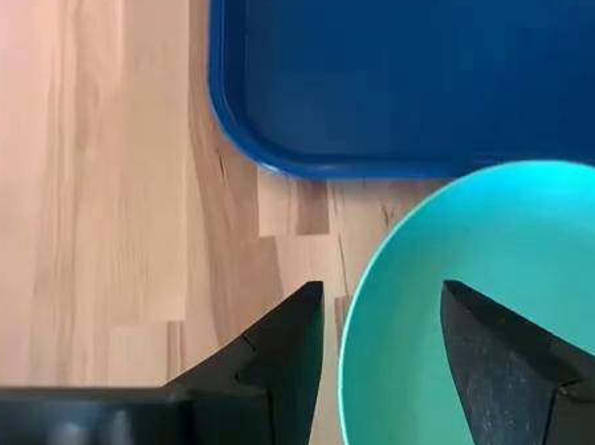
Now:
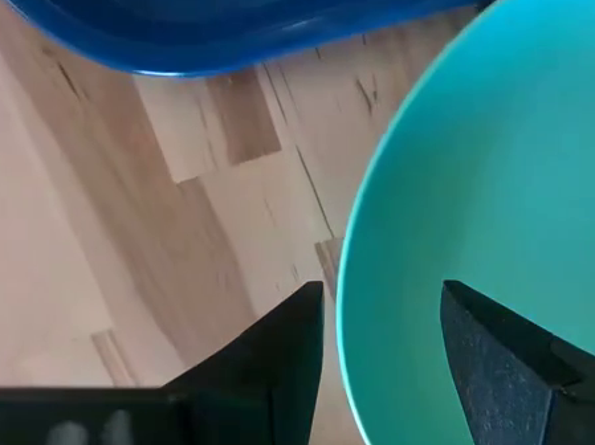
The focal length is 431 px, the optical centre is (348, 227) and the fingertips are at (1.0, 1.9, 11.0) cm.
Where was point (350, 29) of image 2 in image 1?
[384, 174]
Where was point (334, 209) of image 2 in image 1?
[352, 278]
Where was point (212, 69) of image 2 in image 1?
[303, 175]
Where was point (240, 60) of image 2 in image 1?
[320, 174]
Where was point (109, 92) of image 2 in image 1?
[241, 176]
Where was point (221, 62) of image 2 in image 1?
[309, 173]
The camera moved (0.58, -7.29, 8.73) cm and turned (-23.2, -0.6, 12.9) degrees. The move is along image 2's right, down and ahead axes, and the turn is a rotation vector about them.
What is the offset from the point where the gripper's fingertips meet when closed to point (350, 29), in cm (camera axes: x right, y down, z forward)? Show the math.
In image 1: (384, 174)
Lens distortion: small
With the camera's turn undone = (384, 174) rotated by (23.2, 0.6, -12.9) degrees = (358, -31)
Disparity in y = -31 − 29 = -60 px
Pixels from centre = -31 − 227 = -258 px
Depth = (focal length × move down − pixels from centre × move ahead) ÷ disparity = (431 × (-7.29) − (-258) × 8.73) ÷ (-60) = (-3141.99 − (-2252.34)) ÷ (-60) = -889.65 ÷ (-60) = 14.8 cm
Right of the camera = (x − centre x) × depth ÷ focal length = (350 − 348) × 14.8 ÷ 431 = 0.1 cm
Down from the camera = (y − centre y) × depth ÷ focal length = (29 − 227) × 14.8 ÷ 431 = -6.8 cm
Offset = (right, down, depth) − fingertips = (0.1, -6.8, 14.8) − (1.0, 1.9, 11.0) = (-0.9, -8.7, 3.8) cm
Would the fingertips close on that exact spot? no
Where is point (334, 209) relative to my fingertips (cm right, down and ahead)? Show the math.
In image 1: (352, 278)
Lens distortion: small
With the camera's turn undone = (352, 278) rotated by (23.2, 0.6, -12.9) degrees = (348, 98)
Disparity in y = 98 − 209 = -111 px
Pixels from centre = 98 − 227 = -129 px
Depth = (focal length × move down − pixels from centre × move ahead) ÷ disparity = (431 × (-7.29) − (-129) × 8.73) ÷ (-111) = (-3141.99 − (-1126.17)) ÷ (-111) = -2015.82 ÷ (-111) = 18.2 cm
Right of the camera = (x − centre x) × depth ÷ focal length = (334 − 348) × 18.2 ÷ 431 = -0.6 cm
Down from the camera = (y − centre y) × depth ÷ focal length = (209 − 227) × 18.2 ÷ 431 = -0.8 cm
Offset = (right, down, depth) − fingertips = (-0.6, -0.8, 18.2) − (1.0, 1.9, 11.0) = (-1.6, -2.7, 7.2) cm
Would the fingertips close on that exact spot? no
